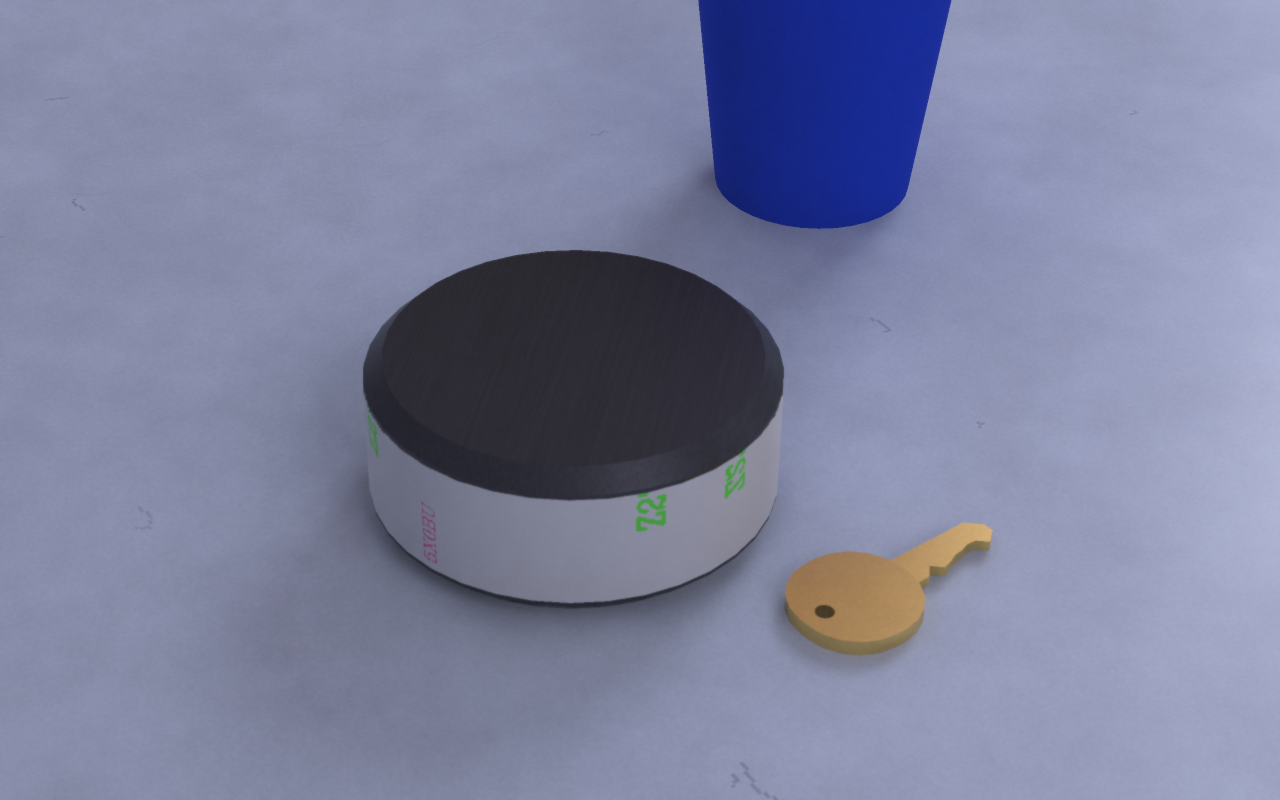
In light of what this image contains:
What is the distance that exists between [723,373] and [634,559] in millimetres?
43

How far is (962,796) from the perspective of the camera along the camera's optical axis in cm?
40.9

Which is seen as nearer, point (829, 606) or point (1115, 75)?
point (829, 606)

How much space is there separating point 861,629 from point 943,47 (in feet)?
0.847

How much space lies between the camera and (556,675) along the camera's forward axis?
0.433 m

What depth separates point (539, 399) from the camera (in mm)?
446

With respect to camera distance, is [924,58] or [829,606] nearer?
[829,606]

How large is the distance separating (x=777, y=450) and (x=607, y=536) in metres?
0.047

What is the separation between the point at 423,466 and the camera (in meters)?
0.437

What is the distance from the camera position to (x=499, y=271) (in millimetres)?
484

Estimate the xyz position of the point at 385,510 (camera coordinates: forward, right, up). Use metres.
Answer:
(0.458, -0.051, -0.022)

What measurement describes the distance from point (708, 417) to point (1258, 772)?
121mm

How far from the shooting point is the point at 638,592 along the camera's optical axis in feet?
1.458

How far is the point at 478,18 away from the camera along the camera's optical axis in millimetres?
661

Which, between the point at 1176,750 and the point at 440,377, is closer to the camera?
the point at 1176,750

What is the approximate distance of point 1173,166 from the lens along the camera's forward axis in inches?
23.47

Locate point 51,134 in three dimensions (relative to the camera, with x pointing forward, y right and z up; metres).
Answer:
(0.601, -0.154, 0.070)
